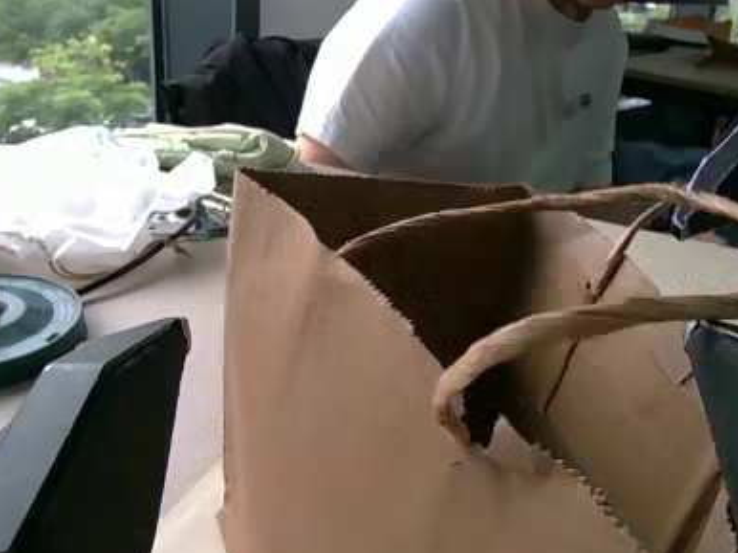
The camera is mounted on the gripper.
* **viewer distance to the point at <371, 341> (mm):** 153
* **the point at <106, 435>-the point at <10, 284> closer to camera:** point at <106, 435>
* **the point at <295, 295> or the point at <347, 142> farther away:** point at <347, 142>
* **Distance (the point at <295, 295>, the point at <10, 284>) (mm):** 334
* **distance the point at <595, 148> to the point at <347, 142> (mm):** 333
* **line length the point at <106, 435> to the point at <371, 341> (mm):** 84
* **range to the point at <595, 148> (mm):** 943
